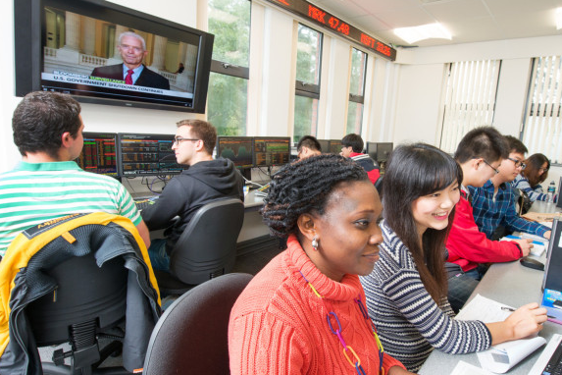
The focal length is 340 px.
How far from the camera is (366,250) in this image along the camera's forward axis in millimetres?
687

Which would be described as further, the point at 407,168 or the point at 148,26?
the point at 148,26

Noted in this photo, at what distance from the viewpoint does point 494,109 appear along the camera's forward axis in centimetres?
532

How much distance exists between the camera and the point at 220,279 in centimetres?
78

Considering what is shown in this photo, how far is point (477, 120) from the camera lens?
5.55 meters

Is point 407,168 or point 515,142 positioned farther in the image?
point 515,142

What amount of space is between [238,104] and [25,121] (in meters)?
2.47

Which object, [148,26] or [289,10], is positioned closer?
[148,26]

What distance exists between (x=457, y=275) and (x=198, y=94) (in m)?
2.56

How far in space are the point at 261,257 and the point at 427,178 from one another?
2.68 meters

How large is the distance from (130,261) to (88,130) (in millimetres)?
1802

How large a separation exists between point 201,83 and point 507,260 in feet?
8.99

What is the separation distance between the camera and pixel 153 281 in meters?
1.37

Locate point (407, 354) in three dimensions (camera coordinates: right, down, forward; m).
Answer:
(0.40, 0.53, 1.00)

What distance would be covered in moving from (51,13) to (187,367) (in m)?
2.54

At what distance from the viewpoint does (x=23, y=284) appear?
117 cm

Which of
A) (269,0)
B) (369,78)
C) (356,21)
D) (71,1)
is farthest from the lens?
(369,78)

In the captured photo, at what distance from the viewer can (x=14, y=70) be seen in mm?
2258

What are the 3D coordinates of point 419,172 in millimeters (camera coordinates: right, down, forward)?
(462, -50, 1057)

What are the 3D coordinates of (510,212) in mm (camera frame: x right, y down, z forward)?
(1578, 171, 2104)

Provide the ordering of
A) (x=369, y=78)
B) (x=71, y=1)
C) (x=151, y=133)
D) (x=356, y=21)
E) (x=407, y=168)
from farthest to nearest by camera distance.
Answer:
1. (x=369, y=78)
2. (x=356, y=21)
3. (x=151, y=133)
4. (x=71, y=1)
5. (x=407, y=168)

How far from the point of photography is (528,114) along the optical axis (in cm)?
504

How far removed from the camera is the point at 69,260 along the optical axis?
4.15 ft
